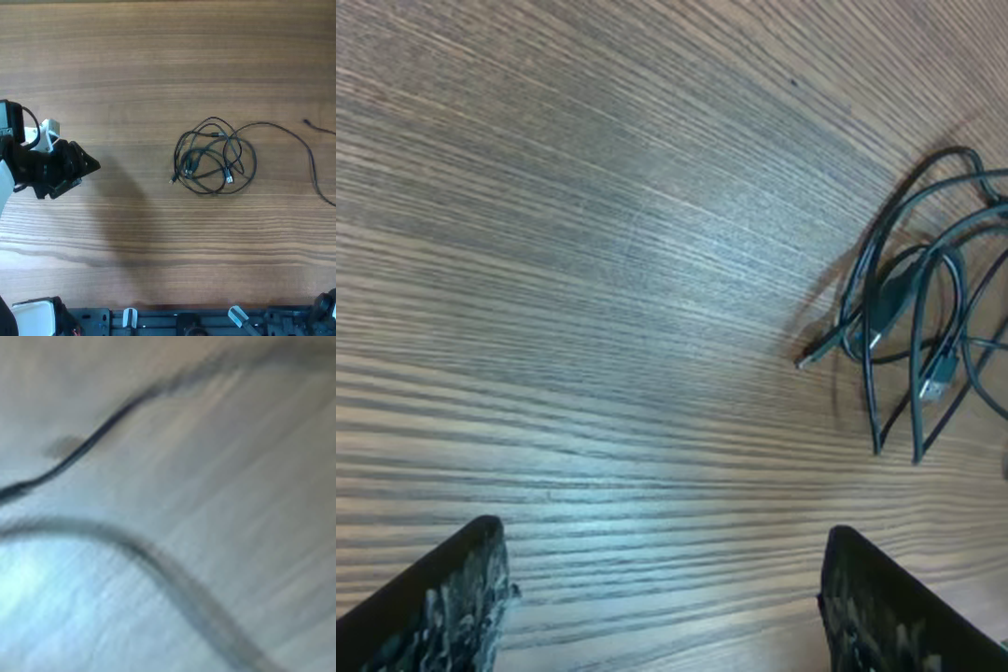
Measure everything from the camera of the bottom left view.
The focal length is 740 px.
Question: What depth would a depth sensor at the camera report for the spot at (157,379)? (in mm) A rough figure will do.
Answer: 306 millimetres.

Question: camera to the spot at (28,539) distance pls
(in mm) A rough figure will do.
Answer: 349 millimetres.

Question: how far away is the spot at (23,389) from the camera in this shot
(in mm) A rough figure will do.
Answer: 330 millimetres.

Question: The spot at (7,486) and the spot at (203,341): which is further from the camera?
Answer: The spot at (7,486).

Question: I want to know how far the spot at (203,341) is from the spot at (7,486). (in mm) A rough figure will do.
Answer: 116 millimetres.

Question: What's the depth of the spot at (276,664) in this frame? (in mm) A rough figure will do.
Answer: 321 millimetres.

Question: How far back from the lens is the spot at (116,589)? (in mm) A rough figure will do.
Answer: 340 millimetres.

